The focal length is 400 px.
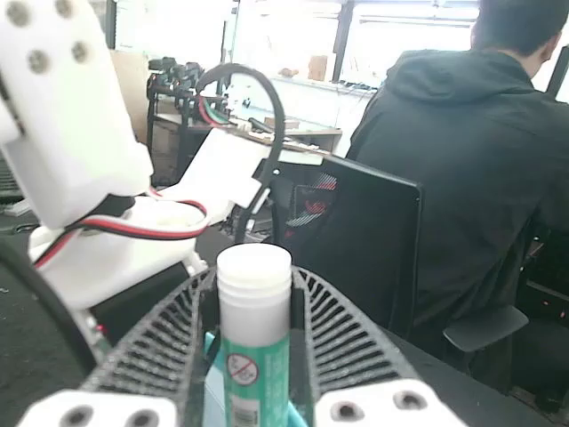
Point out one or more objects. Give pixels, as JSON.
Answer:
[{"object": "teal label", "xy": [265, 378]}]

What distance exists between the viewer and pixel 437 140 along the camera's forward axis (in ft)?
2.12

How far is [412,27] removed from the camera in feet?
8.49

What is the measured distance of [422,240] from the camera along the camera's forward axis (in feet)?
2.13

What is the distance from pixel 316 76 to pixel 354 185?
92.32 inches

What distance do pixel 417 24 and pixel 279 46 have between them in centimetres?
95.9

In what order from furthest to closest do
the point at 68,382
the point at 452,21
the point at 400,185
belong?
the point at 452,21 > the point at 400,185 > the point at 68,382

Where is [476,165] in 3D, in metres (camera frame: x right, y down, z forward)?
(0.297, -0.063, 0.610)

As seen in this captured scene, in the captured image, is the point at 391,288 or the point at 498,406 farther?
the point at 391,288

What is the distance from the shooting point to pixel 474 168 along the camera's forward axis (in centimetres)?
61.1

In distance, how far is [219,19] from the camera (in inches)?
115.78

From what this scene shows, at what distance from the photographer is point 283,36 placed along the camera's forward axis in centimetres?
294.3

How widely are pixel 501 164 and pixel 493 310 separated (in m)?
0.25

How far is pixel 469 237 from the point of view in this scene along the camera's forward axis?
633 millimetres

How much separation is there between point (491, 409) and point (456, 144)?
383mm

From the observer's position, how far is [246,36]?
302.0cm

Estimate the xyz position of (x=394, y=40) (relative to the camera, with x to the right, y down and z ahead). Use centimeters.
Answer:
(75.1, -109.6, 265.4)

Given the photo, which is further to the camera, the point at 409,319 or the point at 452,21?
the point at 452,21
